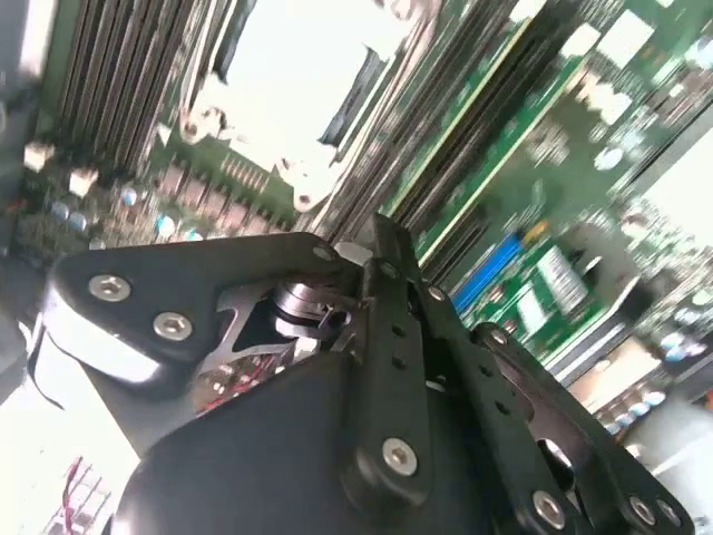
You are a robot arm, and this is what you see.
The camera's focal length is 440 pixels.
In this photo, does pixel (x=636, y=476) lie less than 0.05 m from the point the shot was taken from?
no
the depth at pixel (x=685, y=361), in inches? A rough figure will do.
around 8 in
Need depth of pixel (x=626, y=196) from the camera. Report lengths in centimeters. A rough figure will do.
around 18 cm
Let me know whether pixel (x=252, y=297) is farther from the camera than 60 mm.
yes
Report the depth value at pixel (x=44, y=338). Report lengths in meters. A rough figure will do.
around 0.07 m
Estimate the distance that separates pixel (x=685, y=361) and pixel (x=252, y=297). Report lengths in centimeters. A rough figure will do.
around 21 cm
